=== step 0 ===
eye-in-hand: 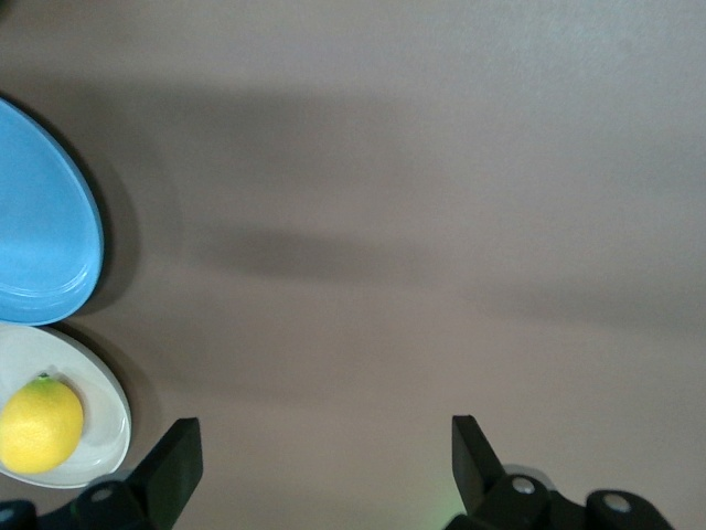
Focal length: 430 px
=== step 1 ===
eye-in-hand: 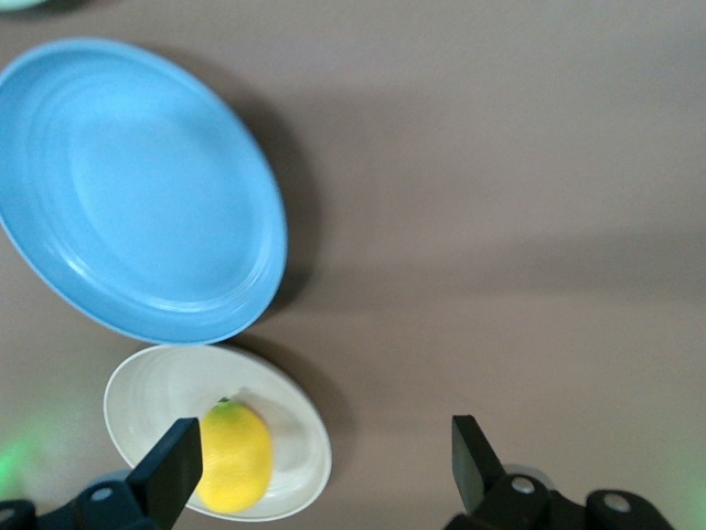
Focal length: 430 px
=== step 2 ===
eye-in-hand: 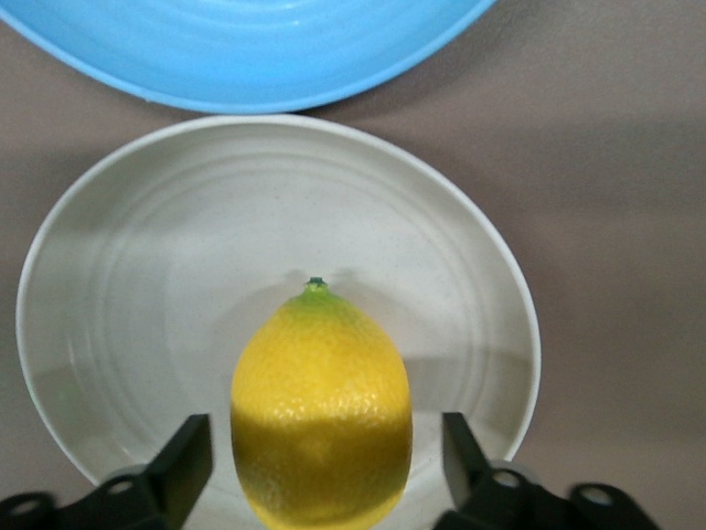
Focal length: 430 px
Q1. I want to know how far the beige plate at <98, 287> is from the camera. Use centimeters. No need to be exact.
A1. 17cm

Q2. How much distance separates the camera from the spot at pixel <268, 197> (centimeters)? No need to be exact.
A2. 15cm

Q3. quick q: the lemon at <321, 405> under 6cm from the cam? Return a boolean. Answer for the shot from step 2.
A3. false

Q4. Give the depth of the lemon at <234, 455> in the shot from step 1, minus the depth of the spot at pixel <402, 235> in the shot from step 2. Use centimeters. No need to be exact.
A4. 17cm

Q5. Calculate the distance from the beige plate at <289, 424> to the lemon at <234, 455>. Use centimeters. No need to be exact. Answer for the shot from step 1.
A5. 5cm

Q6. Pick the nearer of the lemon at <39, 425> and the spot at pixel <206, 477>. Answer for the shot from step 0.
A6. the lemon at <39, 425>

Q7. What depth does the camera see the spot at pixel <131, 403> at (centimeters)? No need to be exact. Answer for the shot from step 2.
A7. 19cm

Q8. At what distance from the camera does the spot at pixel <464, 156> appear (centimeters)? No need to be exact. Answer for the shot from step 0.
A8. 29cm

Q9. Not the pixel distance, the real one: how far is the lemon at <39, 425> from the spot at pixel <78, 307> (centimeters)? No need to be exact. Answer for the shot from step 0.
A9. 12cm

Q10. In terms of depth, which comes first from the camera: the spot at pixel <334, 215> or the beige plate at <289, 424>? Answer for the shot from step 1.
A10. the spot at pixel <334, 215>

